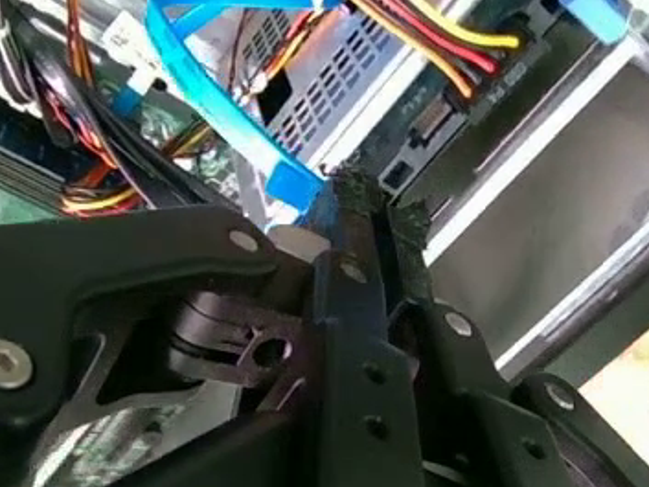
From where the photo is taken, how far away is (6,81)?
236mm

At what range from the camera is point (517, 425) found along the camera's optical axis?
9.5cm

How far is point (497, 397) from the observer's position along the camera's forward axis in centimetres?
10.9

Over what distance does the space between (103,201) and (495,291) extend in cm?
14.4

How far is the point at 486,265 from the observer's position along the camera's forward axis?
0.904 ft

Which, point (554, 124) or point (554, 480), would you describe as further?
point (554, 124)

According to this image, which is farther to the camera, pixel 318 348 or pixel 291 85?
pixel 291 85

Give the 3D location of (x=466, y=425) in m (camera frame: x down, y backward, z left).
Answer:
(0.025, -0.098, -0.019)

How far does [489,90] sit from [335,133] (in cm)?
4.3

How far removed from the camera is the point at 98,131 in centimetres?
24.3

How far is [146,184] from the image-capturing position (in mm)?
252

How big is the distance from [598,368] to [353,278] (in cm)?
13.0

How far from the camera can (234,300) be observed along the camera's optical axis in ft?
0.35

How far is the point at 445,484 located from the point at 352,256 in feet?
0.16

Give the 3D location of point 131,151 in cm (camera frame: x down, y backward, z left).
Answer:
(-3.1, -25.1, 6.6)

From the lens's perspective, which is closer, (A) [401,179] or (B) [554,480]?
(B) [554,480]

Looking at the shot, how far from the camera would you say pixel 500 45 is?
0.17 m

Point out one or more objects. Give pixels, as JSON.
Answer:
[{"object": "light-blue cable", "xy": [203, 61]}]
